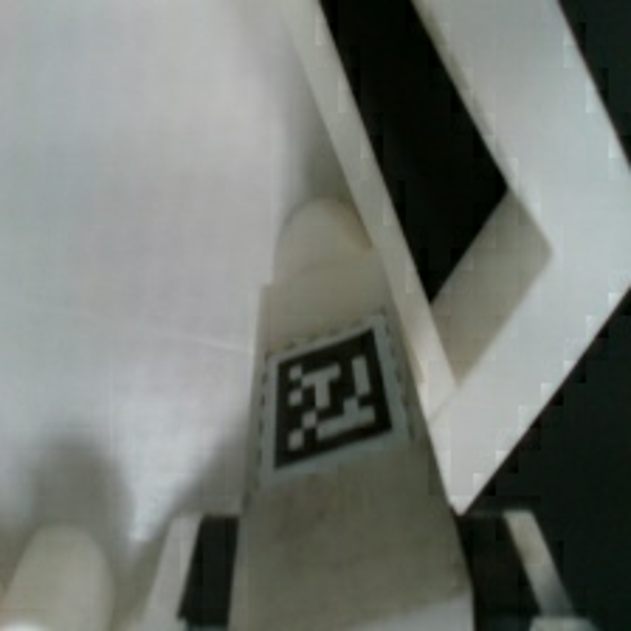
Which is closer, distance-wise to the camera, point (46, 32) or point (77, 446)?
point (46, 32)

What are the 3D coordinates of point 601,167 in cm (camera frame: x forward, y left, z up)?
(10.9, -6.8, 2.0)

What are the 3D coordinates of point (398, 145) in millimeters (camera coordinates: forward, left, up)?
(129, -23, 27)

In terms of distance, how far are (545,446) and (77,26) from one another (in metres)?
0.167

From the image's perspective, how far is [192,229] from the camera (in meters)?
0.136

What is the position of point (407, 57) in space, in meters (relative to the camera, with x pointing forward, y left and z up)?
(0.124, -0.024, 0.039)

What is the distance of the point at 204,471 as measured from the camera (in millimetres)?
149

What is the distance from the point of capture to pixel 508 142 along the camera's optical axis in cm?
10.7

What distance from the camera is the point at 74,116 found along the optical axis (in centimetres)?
12.7

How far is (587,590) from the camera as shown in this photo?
0.177 m

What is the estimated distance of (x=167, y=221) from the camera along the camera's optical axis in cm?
13.6

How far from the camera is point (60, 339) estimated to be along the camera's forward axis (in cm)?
14.5

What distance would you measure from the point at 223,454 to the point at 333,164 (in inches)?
2.58

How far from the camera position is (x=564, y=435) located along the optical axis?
15.9cm

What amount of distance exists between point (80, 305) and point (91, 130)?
0.108 feet

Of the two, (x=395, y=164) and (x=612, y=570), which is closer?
(x=395, y=164)

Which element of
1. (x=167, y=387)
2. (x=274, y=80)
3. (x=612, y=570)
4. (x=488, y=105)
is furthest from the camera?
(x=612, y=570)

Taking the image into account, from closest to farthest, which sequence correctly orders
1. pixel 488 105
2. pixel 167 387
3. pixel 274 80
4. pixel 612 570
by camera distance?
1. pixel 488 105
2. pixel 274 80
3. pixel 167 387
4. pixel 612 570

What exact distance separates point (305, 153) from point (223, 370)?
0.160 ft

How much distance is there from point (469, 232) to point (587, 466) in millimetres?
75

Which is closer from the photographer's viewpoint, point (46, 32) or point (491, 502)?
point (46, 32)

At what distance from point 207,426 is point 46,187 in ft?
0.207

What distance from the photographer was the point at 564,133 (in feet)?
0.350
